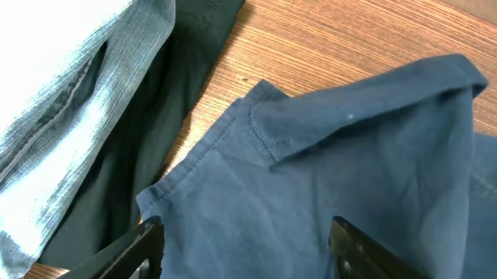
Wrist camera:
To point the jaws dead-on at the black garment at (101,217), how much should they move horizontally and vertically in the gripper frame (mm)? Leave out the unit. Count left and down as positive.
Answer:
[97, 47]
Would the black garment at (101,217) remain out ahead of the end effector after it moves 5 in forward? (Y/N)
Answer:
N.
